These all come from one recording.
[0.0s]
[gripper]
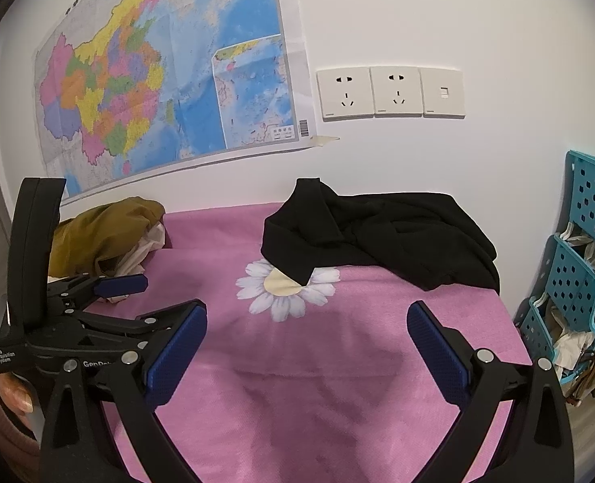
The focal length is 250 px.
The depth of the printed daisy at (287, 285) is 13.2 in.
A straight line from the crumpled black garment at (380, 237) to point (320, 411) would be 8.8 in long.
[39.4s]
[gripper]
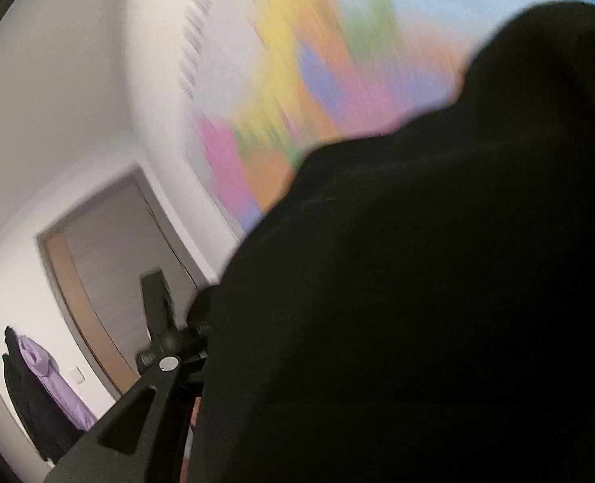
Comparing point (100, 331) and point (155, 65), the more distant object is point (100, 331).
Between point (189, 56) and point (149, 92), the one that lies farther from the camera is point (149, 92).
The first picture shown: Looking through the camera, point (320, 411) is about 7.2 in away.
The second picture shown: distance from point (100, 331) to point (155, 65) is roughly 58.1 in
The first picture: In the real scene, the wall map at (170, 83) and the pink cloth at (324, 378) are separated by 20.8 in, point to point.
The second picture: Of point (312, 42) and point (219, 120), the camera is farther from point (219, 120).
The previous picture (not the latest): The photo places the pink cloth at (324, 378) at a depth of 8.3 in.
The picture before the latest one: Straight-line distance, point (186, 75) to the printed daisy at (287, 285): 16.2 in.
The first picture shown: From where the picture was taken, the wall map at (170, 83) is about 14.2 in away.
